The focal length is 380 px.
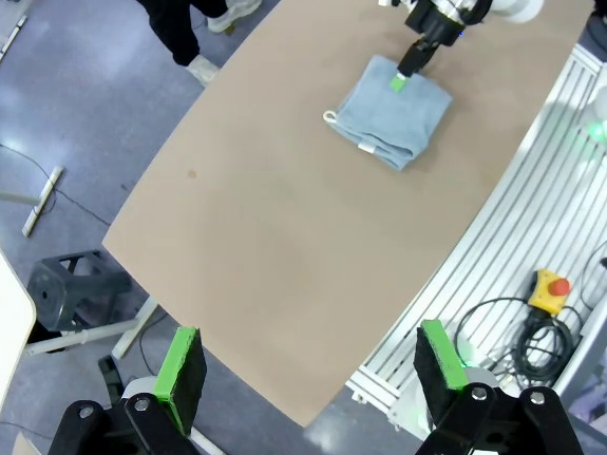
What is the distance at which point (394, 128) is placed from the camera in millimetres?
688

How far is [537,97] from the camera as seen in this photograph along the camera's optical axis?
64.3 cm

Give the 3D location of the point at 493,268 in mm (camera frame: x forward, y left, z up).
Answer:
(768, -416, -90)

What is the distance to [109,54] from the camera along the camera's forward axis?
1.927 m

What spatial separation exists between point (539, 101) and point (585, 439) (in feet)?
2.563

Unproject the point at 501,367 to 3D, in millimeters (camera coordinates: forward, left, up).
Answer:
(737, -442, -314)

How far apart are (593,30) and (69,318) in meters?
2.942

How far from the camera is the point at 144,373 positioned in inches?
67.85

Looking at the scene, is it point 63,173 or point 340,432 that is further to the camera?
point 63,173

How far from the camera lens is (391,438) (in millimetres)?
1493

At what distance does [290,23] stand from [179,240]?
521 millimetres

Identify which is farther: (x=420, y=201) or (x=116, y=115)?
(x=116, y=115)

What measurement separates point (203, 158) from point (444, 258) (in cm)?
51.4

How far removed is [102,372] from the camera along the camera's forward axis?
172.1cm

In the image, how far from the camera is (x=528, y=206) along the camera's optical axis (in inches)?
29.98

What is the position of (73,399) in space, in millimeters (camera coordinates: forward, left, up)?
(1810, 1360, -1010)

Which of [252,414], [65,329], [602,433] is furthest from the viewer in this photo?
[252,414]

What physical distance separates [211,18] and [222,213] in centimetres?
137.0

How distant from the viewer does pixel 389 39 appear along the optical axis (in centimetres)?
71.1

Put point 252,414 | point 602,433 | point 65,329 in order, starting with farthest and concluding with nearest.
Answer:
point 252,414
point 65,329
point 602,433

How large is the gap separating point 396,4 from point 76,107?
6.793 ft

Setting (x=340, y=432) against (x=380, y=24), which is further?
(x=340, y=432)

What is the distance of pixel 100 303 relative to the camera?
5.858 ft
